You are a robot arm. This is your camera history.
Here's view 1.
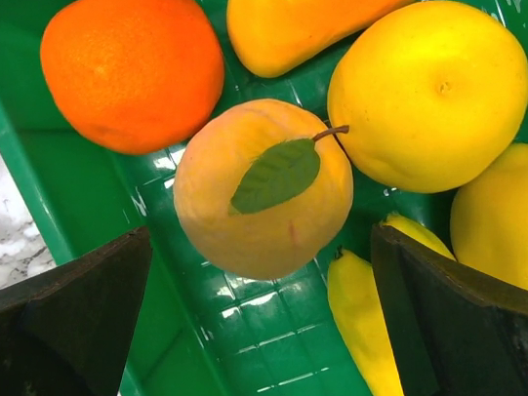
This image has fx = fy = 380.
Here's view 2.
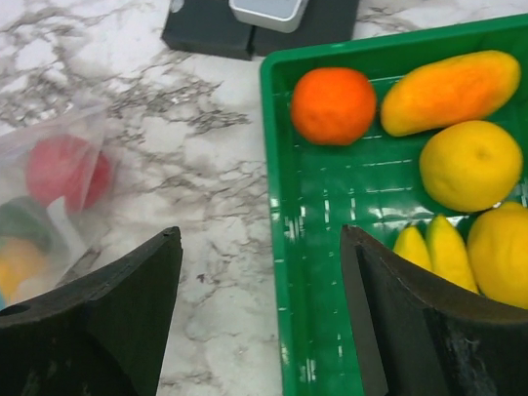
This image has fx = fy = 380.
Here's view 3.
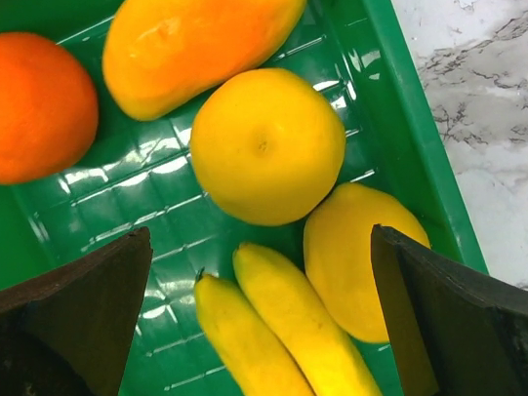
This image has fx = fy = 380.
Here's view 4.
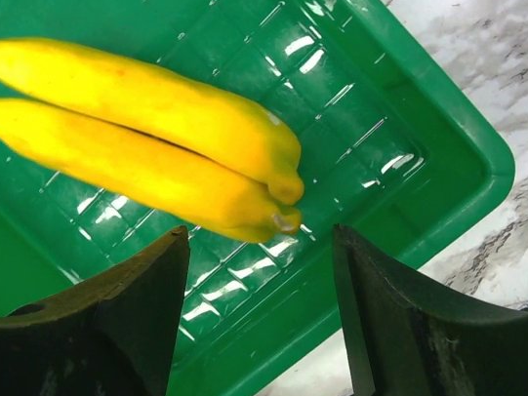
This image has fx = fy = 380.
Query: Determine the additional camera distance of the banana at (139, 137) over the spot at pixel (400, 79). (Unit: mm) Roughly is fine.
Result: 38 millimetres
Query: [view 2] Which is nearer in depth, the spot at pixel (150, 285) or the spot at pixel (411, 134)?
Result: The spot at pixel (150, 285)
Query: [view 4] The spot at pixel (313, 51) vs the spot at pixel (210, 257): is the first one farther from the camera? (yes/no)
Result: No
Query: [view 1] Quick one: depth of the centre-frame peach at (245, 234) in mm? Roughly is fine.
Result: 138 millimetres
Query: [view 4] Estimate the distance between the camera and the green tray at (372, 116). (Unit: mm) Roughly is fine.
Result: 206 millimetres
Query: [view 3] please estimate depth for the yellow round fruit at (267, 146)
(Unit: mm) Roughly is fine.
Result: 158 millimetres
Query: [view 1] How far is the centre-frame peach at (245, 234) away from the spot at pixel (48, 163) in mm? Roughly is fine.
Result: 100 millimetres
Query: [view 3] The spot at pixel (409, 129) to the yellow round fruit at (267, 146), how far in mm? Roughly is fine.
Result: 65 millimetres
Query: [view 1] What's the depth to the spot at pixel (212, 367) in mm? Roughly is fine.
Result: 229 millimetres
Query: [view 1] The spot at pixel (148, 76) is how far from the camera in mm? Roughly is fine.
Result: 143 millimetres
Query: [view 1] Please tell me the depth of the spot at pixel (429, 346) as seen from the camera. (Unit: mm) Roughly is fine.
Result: 95 millimetres
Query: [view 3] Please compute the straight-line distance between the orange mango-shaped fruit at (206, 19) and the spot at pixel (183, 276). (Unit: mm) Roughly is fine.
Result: 153 millimetres
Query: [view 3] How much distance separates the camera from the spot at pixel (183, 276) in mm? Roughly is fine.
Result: 246 millimetres
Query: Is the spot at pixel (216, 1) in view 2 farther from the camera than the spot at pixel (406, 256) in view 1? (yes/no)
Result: Yes
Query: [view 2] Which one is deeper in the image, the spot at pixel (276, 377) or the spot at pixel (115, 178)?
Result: The spot at pixel (115, 178)
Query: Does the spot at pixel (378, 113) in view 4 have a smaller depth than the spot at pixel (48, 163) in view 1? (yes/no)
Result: No
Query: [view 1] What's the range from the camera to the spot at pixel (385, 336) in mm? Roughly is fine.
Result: 172 millimetres
